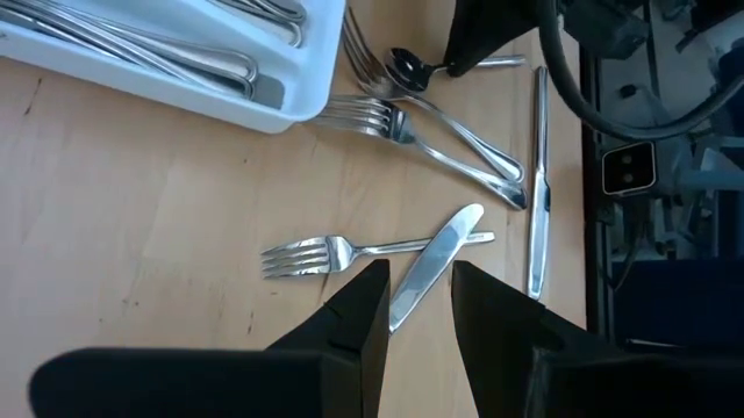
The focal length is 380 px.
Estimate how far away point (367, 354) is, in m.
0.066
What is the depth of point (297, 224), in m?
0.225
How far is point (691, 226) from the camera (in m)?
1.147
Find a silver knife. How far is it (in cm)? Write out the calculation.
Position in the image: (435, 259)
Opposite edges: (419, 256), (441, 273)
Size in pixels = √((441 - 419)² + (273 - 256)²) = 28 px
True size ≈ 1.9 cm
Depth = focal length · true size / size in pixels = 380 · 1.9 / 28 = 25.8 cm
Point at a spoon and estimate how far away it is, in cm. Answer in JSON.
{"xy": [412, 71], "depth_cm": 28.6}
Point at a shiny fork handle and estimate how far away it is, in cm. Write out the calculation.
Position in the image: (505, 164)
Opposite edges: (419, 96), (523, 179)
Size in pixels = √((523 - 419)² + (179 - 96)²) = 133 px
True size ≈ 11.1 cm
Depth = focal length · true size / size in pixels = 380 · 11.1 / 133 = 31.7 cm
